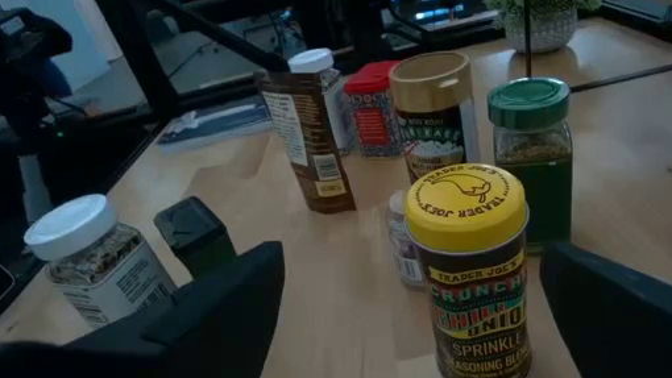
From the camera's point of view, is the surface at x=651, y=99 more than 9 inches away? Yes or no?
Yes.
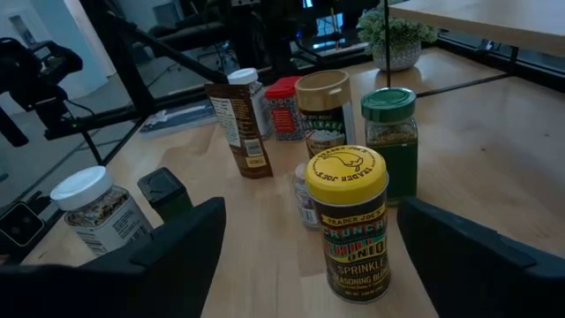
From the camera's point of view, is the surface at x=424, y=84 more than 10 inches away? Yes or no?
Yes.
